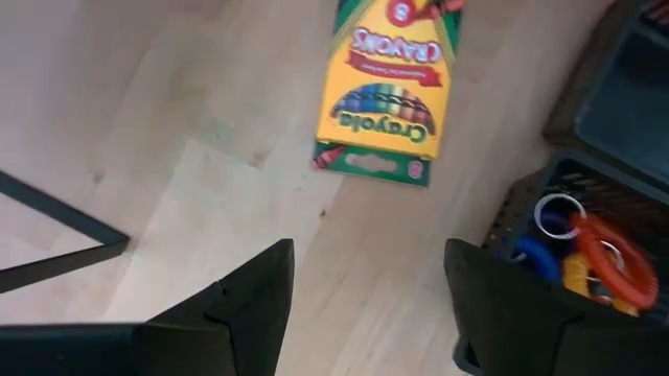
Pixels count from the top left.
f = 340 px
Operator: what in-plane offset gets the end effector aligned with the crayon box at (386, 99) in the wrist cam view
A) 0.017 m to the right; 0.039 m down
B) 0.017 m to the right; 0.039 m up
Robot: B
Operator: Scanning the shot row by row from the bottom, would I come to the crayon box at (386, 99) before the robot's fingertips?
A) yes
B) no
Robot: B
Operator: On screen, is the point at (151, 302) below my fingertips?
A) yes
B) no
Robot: A
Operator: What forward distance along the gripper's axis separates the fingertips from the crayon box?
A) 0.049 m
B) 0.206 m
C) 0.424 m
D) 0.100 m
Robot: D
